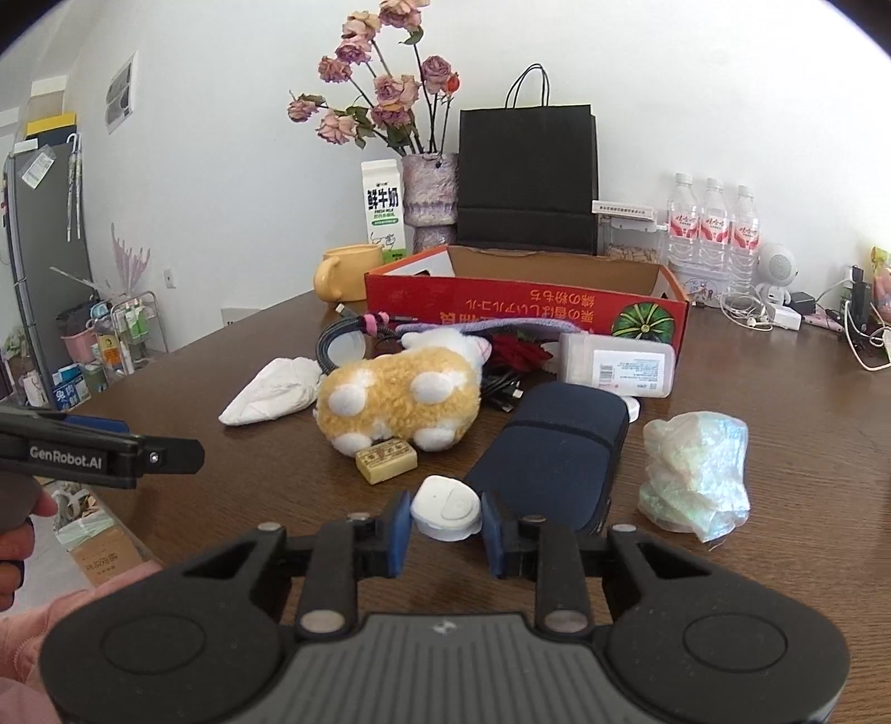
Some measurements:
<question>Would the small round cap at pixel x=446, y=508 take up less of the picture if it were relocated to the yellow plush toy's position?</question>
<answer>yes</answer>
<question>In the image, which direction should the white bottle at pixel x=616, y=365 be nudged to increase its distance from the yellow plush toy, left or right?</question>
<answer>right</answer>
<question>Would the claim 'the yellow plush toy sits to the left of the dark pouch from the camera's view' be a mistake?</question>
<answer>no</answer>
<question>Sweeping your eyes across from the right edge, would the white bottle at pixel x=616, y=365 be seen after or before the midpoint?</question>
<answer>before</answer>
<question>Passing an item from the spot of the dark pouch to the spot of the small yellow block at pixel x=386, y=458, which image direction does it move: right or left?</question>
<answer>left</answer>
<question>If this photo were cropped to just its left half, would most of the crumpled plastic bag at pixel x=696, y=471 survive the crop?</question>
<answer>no</answer>
